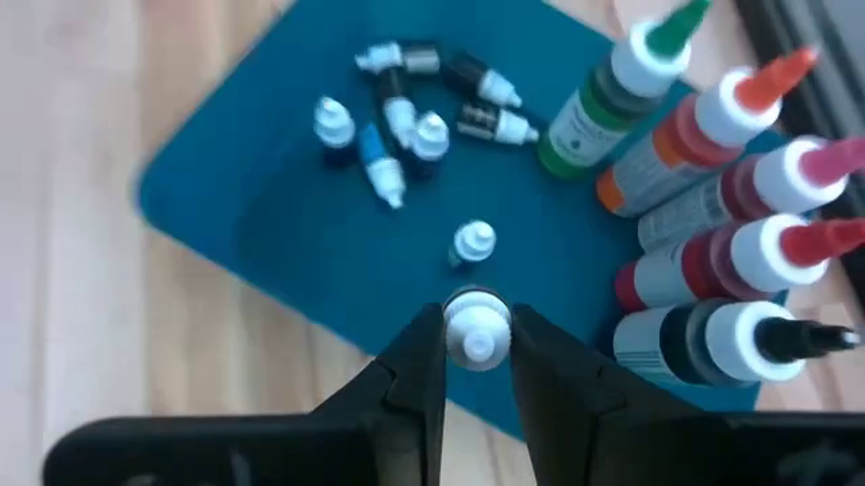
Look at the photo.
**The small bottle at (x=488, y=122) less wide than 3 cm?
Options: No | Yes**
Yes

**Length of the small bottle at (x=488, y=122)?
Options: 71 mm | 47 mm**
47 mm

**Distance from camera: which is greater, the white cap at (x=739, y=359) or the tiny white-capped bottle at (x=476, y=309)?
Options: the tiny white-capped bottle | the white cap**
the white cap

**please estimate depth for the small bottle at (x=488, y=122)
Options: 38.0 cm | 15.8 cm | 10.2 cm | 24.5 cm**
24.5 cm

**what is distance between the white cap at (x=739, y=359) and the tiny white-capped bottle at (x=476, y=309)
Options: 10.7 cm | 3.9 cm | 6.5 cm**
10.7 cm

